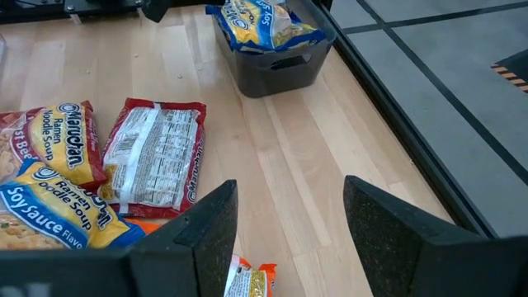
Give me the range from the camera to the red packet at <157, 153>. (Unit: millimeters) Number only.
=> 296
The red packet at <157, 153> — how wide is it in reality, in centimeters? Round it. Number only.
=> 11
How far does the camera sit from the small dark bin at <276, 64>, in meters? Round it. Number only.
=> 0.34
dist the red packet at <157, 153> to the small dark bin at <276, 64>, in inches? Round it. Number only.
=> 7
